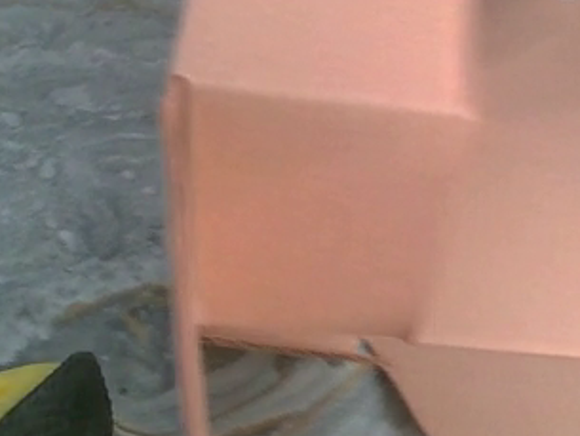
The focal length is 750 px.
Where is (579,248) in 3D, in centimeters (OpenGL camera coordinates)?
(8.3, -0.9, -20.9)

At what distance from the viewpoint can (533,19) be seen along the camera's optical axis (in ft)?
0.80

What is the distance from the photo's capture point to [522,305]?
199 mm

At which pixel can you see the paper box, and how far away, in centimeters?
[537, 221], 21.0 centimeters

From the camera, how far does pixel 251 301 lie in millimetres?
109

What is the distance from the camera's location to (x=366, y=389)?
0.18m

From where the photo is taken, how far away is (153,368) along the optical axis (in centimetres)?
17.8

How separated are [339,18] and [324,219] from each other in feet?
0.09

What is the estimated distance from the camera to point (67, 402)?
3.73 inches

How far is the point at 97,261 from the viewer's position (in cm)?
18.6

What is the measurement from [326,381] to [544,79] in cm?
12.3

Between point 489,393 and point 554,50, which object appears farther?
point 554,50

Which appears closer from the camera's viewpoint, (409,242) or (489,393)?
(409,242)

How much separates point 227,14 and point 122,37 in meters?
0.13

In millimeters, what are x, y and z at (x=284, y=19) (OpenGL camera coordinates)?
(-1, 25, -94)

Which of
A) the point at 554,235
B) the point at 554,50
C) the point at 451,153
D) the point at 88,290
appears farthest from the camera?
the point at 554,50

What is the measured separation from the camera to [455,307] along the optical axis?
196mm
